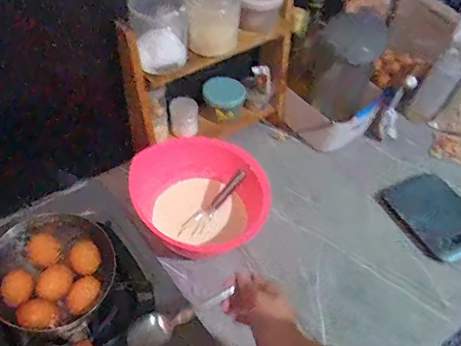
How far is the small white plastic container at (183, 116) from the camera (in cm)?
88.5
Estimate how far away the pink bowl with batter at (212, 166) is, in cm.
80.8
